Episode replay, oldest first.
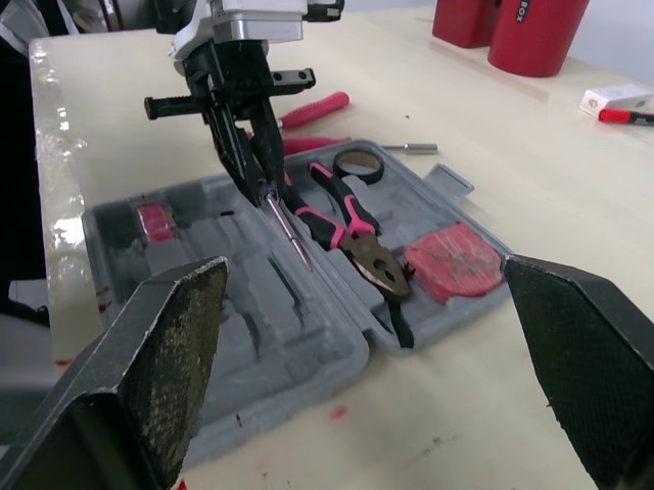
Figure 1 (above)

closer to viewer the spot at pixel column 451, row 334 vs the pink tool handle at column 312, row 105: the spot at pixel column 451, row 334
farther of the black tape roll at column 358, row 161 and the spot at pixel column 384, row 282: the black tape roll at column 358, row 161
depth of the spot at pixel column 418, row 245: 11 inches
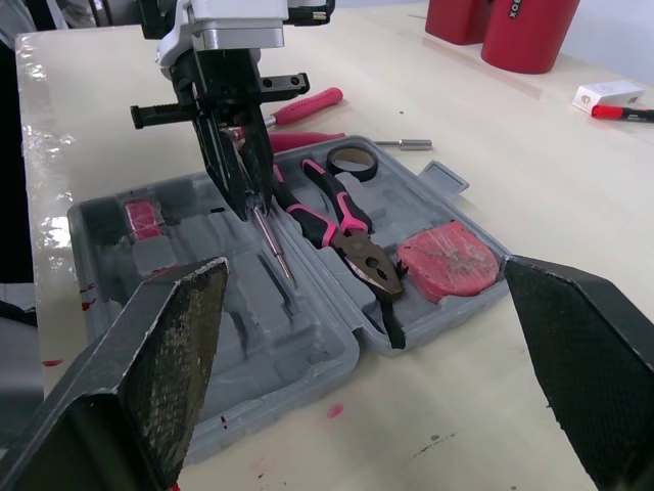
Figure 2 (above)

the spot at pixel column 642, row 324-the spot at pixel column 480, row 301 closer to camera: the spot at pixel column 642, row 324
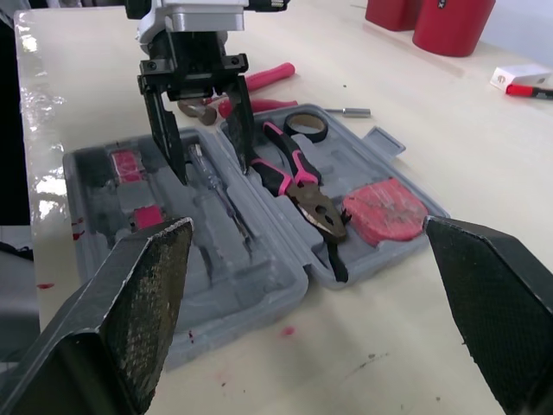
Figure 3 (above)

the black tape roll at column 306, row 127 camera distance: 13 inches
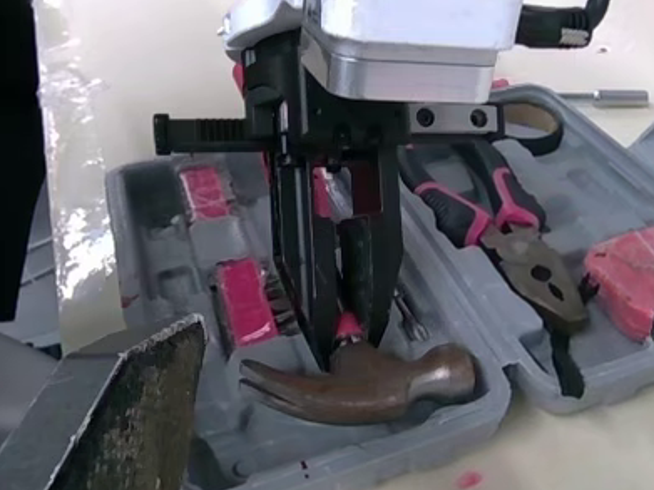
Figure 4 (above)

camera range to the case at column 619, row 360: 9 inches
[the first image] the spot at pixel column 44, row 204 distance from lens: 13 inches
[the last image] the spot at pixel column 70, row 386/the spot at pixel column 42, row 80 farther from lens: the spot at pixel column 42, row 80
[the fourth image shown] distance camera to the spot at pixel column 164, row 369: 3 inches
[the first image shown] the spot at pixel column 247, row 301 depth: 9 inches
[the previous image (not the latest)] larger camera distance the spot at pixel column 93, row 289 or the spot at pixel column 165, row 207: the spot at pixel column 165, row 207
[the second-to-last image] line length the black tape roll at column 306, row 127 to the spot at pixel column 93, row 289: 12 inches
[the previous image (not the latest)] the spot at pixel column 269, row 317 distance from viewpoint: 8 inches
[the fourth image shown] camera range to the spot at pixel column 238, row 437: 9 inches
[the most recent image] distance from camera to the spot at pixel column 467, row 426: 8 inches
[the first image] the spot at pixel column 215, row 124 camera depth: 10 inches
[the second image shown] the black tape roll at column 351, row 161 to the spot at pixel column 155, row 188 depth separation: 2 inches
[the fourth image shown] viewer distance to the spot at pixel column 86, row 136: 16 inches
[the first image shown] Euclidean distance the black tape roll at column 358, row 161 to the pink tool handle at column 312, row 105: 5 inches
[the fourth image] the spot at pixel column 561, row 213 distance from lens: 12 inches
